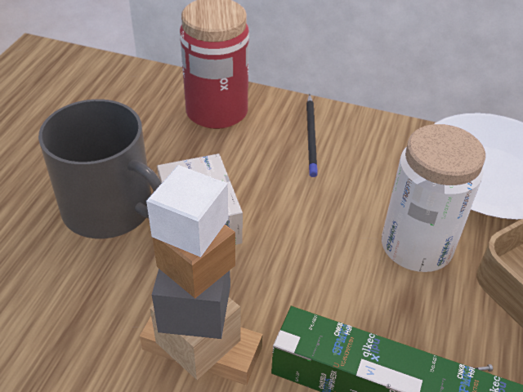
Query: How far into the scene is the jar seen at 432,196, counting from the camera? (in millimetres) A rough figure will do. Just the number.
Result: 522
Query: Which is nearest the camera out of the pen seen at 311,138 and the spot at 278,355?
Result: spot at 278,355
Query: How far away from the viewer does the mug seen at 102,184 sit? (in millimetres) A rough figure will do. Just the number.
Result: 567
Query: Using depth, how far is the mug seen at 102,184 from the jar seen at 432,196? (in millimetres) A rough figure will do. Just the number.
Result: 283
Query: Which is nearest the camera out of the spot at 228,257 and the spot at 233,275?
Result: spot at 228,257
